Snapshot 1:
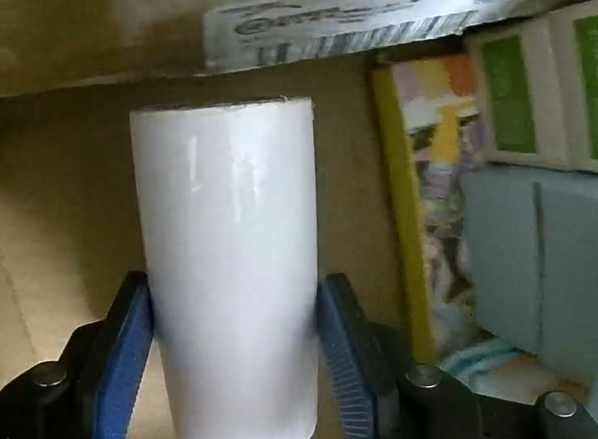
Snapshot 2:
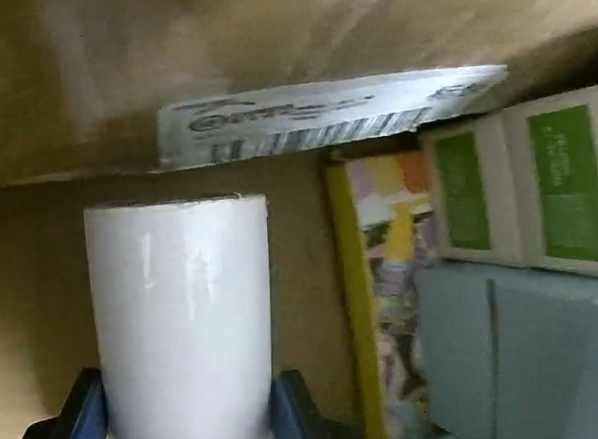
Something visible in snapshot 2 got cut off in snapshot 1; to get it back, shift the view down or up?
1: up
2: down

1

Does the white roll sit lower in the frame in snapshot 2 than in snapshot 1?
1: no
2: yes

2

